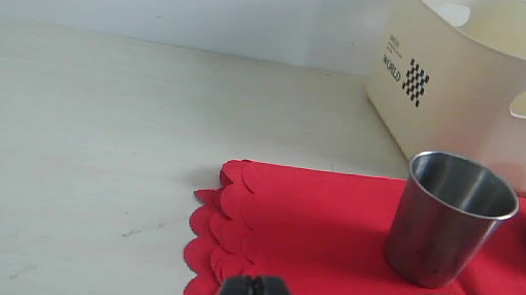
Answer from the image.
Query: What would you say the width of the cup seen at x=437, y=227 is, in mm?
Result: Roughly 65 mm
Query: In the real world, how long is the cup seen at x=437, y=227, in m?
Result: Roughly 0.096 m
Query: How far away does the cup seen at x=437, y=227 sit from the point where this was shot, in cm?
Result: Roughly 33.7 cm
